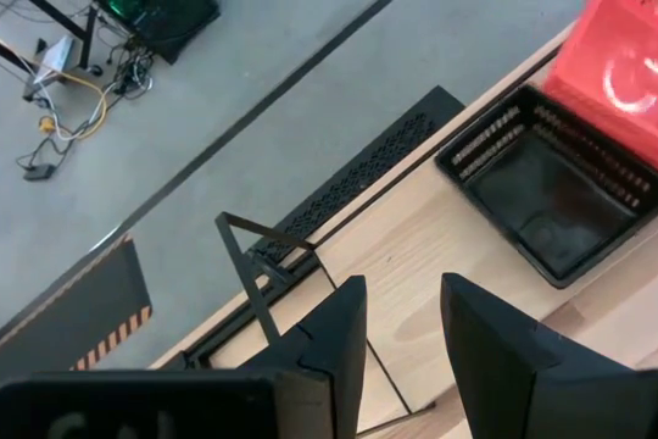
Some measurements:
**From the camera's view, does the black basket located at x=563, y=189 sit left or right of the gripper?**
right

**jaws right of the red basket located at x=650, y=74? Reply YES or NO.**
NO

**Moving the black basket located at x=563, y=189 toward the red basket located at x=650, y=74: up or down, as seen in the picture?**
up

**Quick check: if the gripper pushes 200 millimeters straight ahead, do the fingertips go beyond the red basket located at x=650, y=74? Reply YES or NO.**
NO

